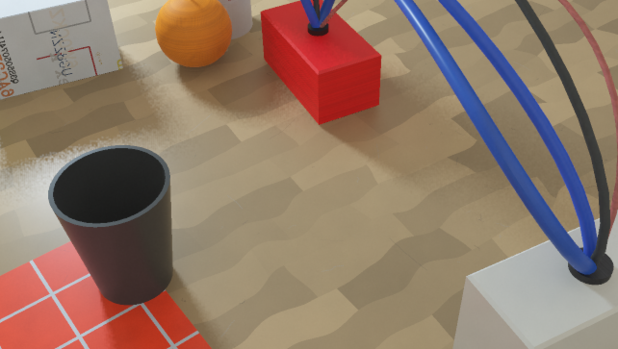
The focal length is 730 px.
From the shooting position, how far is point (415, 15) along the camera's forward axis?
437 millimetres

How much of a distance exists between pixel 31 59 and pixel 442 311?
0.43m

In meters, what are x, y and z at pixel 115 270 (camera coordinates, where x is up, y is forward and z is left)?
(-0.061, 0.462, 0.121)

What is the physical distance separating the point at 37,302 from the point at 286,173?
210 millimetres

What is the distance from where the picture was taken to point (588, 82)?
67.4 cm

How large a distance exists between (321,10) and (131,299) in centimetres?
30.1

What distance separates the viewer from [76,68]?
0.69 m

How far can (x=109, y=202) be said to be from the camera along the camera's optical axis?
0.50 m

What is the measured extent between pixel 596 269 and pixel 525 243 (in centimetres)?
12.8

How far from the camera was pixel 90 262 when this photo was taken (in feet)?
1.52

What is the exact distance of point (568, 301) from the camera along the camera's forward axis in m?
0.39

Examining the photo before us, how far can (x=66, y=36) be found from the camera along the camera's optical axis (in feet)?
2.17

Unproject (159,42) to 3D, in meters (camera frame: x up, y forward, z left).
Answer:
(0.123, 0.683, 0.139)

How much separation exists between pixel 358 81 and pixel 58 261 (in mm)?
281

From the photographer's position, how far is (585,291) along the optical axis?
1.300 ft

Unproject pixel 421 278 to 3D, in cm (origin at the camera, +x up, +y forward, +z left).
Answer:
(-7.2, 50.7, -7.7)

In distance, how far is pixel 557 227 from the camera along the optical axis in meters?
0.36
